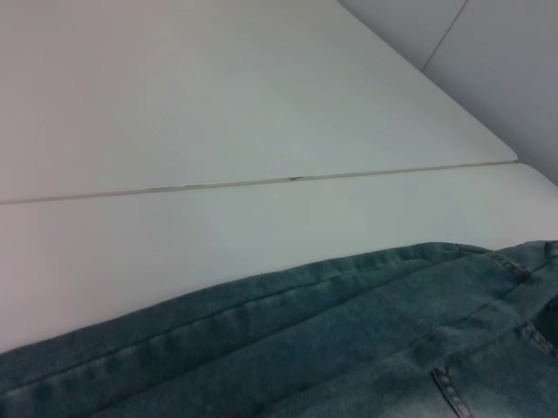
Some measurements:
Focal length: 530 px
- distance camera to point x=241, y=347: 11.5 in
- camera-to-point x=395, y=94 distance: 29.3 in
- point x=419, y=37 depth (from camera): 35.7 in
